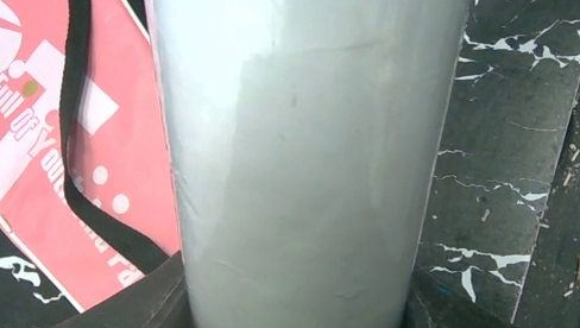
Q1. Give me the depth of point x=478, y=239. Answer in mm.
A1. 268 mm

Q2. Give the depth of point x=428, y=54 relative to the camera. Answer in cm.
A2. 7.4 cm

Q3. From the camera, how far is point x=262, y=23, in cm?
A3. 6.7 cm

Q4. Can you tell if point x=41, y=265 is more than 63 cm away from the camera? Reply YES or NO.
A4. NO

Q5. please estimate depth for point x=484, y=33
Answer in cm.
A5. 29.0 cm

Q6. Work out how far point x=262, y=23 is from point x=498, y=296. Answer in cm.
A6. 23.8 cm

